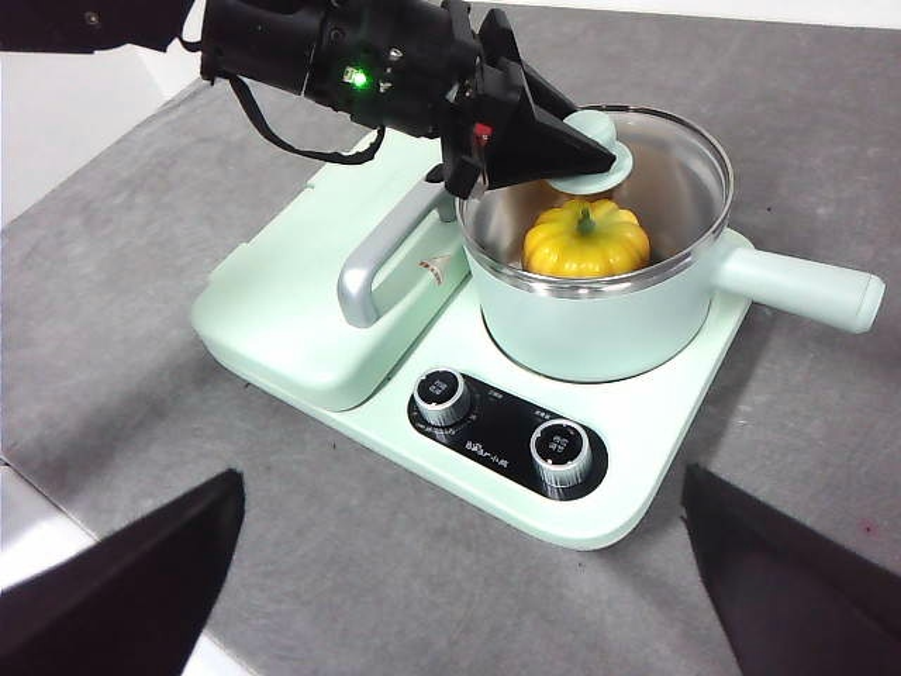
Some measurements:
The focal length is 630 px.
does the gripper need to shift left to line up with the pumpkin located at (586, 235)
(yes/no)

no

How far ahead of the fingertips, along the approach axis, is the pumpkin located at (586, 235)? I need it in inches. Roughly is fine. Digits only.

12

